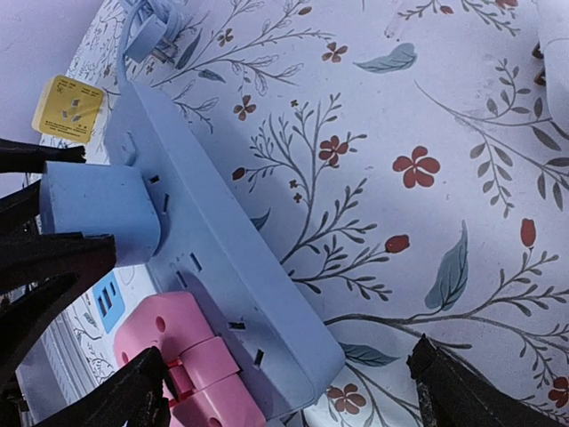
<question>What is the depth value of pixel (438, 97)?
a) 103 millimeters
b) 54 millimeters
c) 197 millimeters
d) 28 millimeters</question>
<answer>a</answer>
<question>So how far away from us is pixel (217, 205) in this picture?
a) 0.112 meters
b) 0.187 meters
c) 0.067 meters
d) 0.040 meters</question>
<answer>a</answer>
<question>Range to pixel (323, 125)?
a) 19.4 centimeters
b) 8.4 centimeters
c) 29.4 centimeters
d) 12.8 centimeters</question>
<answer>d</answer>
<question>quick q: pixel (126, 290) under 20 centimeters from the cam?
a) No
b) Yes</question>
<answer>b</answer>
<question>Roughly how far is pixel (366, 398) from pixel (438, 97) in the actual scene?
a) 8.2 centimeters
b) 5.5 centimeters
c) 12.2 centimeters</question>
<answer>c</answer>
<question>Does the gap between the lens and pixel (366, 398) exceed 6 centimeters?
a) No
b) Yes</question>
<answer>b</answer>
